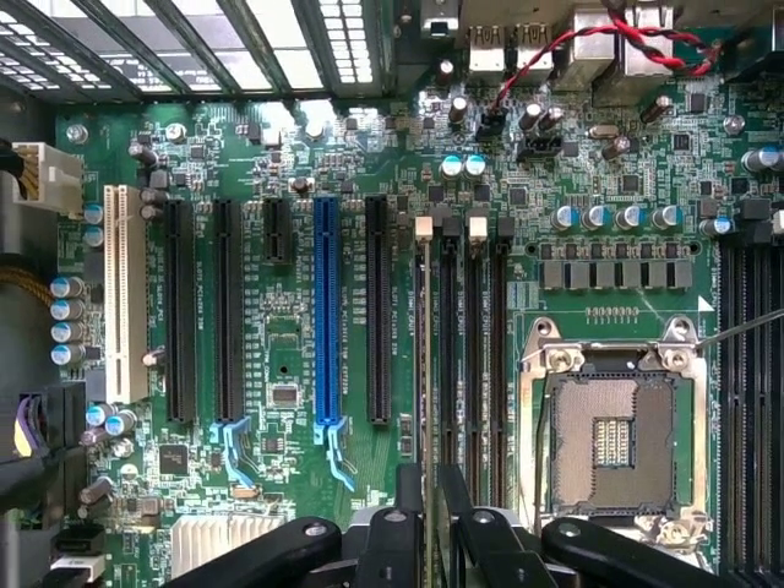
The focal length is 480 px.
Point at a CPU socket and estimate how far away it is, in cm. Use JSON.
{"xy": [613, 442], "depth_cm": 19.6}
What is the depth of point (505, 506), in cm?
19.6
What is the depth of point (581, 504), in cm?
19.6
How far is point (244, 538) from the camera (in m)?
0.196
